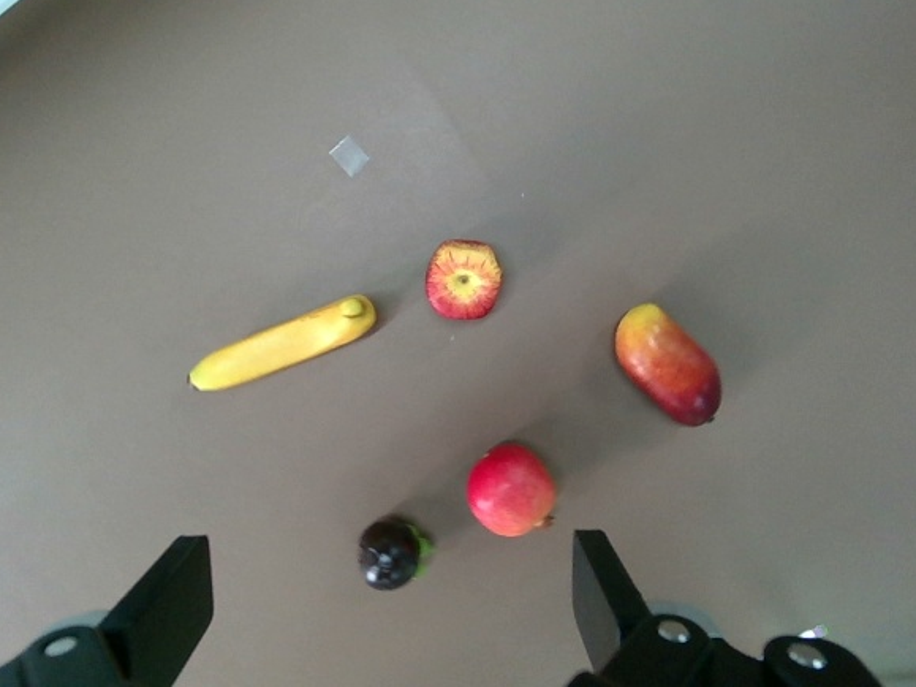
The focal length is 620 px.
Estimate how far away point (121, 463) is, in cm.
60.3
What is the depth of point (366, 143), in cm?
55.3
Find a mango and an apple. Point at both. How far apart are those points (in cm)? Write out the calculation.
Mango: pixel (665, 364), depth ≈ 52.6 cm
Apple: pixel (464, 280), depth ≈ 50.9 cm
Offset across the image ≈ 18.8 cm
Depth offset = 52.6 - 50.9 = 1.7 cm
Straight-line distance = √(offset across the image² + depth offset²) = √(18.8² + 1.7²) = 18.9 cm
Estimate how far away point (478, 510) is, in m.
0.546
